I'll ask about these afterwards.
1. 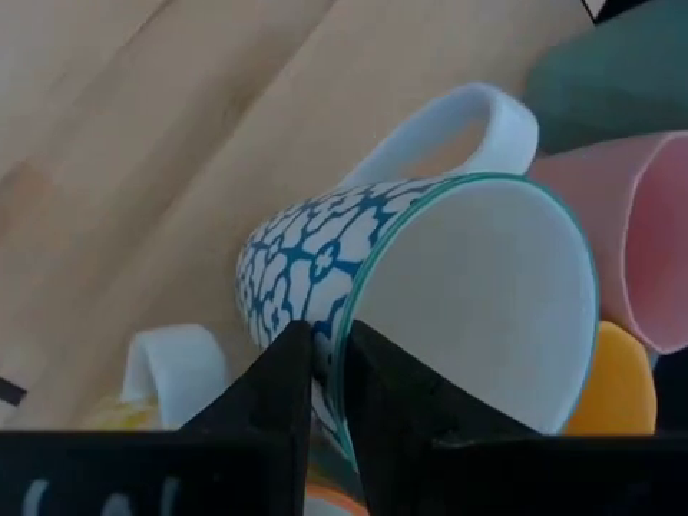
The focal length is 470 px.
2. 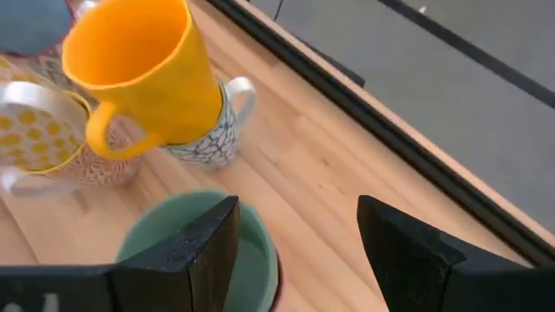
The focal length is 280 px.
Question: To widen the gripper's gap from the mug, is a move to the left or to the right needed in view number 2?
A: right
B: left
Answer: A

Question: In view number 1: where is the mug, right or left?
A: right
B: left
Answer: A

